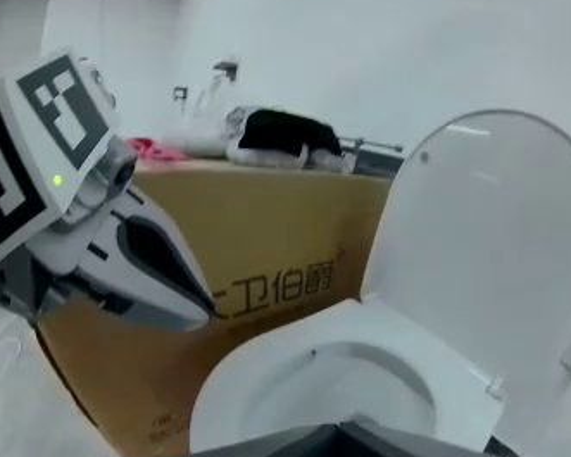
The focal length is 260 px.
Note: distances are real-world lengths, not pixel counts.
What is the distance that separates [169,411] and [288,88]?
4.142 feet

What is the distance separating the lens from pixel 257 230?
46.7 centimetres

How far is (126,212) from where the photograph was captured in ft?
0.609

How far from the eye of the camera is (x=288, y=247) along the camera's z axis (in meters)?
0.518

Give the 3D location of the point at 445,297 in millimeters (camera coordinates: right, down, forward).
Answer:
(271, 107, 376)

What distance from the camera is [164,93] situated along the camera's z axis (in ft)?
9.135

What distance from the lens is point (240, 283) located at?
18.86 inches

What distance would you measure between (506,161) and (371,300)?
0.352m

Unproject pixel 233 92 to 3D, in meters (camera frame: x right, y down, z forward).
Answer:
(-0.338, -0.865, 1.663)

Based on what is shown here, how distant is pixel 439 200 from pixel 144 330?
538mm

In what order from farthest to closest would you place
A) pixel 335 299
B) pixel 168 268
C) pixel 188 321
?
1. pixel 335 299
2. pixel 168 268
3. pixel 188 321

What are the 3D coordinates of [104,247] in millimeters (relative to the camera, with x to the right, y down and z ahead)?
(-114, 7, 154)

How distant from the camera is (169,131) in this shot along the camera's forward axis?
2.202 feet

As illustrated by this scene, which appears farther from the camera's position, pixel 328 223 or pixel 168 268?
pixel 328 223

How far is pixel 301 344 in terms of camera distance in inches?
15.83

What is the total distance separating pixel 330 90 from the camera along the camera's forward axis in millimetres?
961

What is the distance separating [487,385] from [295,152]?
1.756ft

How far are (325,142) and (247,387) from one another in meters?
0.521

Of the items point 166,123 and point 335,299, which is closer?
point 335,299

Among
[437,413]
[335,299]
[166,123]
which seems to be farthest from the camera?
[166,123]

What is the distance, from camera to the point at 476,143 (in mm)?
353

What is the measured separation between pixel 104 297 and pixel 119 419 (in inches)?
18.33

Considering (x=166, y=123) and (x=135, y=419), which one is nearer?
(x=135, y=419)
